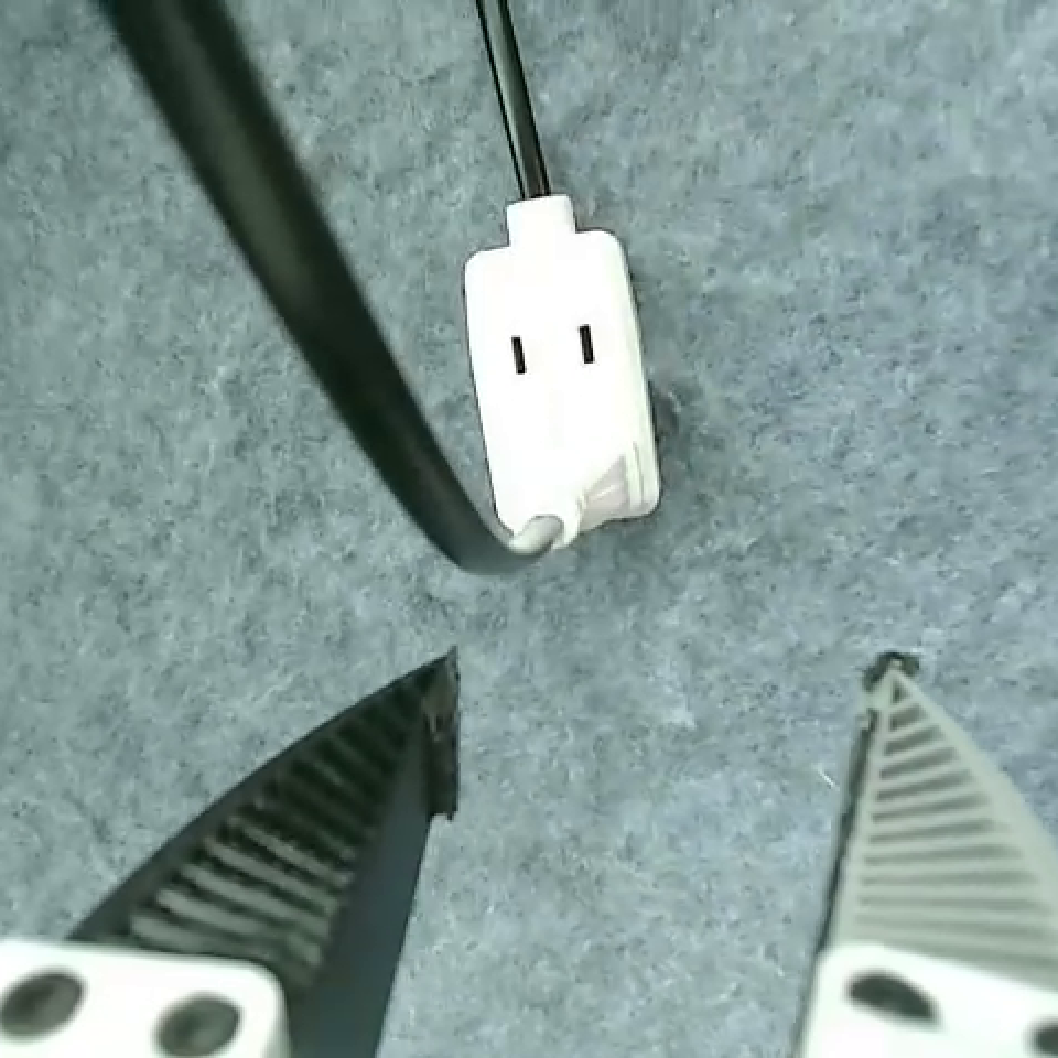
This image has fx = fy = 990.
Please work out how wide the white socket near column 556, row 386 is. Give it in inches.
1.2 inches.

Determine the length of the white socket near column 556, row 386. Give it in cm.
5.7 centimetres.

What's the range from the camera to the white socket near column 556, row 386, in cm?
17.2 centimetres.

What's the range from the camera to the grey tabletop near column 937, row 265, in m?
0.177 metres.

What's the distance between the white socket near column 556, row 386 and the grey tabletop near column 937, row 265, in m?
0.072 metres.

